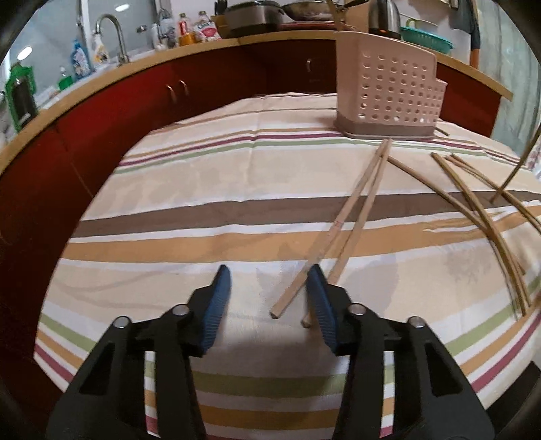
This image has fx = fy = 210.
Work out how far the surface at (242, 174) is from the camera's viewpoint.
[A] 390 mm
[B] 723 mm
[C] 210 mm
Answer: [C]
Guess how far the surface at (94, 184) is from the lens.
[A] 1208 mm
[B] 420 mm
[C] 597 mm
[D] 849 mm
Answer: [B]
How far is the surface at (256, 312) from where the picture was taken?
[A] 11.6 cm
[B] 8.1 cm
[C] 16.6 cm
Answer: [A]
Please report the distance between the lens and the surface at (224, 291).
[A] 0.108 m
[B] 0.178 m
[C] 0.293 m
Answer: [A]
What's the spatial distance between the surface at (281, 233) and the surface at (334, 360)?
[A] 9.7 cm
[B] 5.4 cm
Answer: [A]
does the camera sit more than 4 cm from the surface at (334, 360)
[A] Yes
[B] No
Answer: [A]
